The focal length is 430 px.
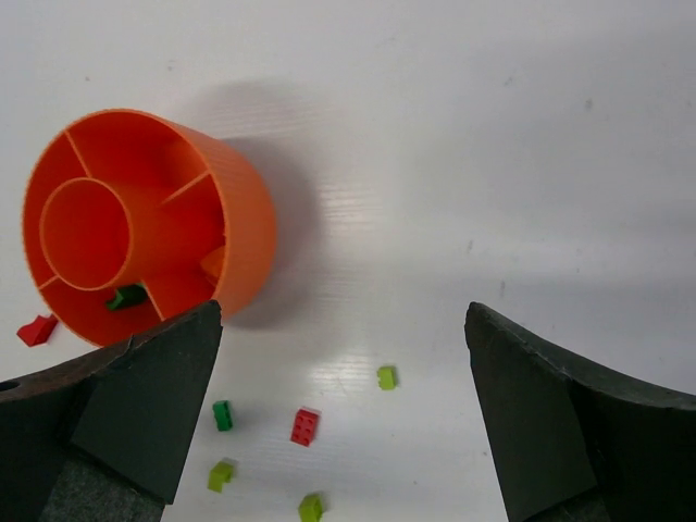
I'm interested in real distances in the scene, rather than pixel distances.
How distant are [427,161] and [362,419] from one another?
7.91 inches

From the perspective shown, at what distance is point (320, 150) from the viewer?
0.322 metres

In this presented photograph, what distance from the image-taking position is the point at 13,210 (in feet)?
1.287

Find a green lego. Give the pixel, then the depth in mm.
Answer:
(127,296), 307 mm

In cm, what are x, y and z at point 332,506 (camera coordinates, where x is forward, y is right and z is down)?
(34.2, -2.0, 20.0)

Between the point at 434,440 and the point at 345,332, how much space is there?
10.5 cm

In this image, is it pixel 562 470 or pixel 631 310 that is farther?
pixel 631 310

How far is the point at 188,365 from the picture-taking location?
0.123m

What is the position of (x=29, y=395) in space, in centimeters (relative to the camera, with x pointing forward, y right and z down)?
(6.9, -5.3, 2.2)

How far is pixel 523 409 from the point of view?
9.7 cm

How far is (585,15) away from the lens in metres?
0.276

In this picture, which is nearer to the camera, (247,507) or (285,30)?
(285,30)

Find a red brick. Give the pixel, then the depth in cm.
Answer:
(306, 426), 33.4 cm

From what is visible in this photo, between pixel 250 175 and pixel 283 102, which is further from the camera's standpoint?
pixel 283 102

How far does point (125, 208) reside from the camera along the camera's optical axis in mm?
227

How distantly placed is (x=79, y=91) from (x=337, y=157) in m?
0.241

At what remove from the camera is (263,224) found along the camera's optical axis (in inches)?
11.22

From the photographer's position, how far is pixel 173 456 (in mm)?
113

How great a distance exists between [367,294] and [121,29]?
300 millimetres
